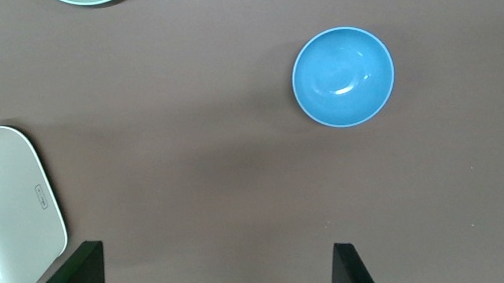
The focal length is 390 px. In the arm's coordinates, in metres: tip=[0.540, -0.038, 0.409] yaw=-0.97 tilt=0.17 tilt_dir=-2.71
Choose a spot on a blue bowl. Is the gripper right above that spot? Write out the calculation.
Blue bowl: pixel (343, 71)
Going straight down, the gripper lands at: (245, 76)
Gap right in the picture ≈ 0.139 m
Gap up in the picture ≈ 0.008 m
Picture right, in the arm's axes = (cos(yaw), sin(yaw)) = (cos(-0.97), sin(-0.97)) = (0.565, -0.825)
Picture up, in the arm's axes = (-sin(yaw), cos(yaw)) = (0.825, 0.565)
Move = gap right · picture right + gap up · picture up = 0.139 · (0.565, -0.825) + 0.008 · (0.825, 0.565) = (0.085, -0.110) m
Target = tip + move = (0.540, -0.038) + (0.085, -0.110) = (0.625, -0.148) m
Length of the move = √(0.085² + (-0.110)²) = 0.139 m
Lined up (within 0.02 m)? 0.139 ≥ 0.02, so no
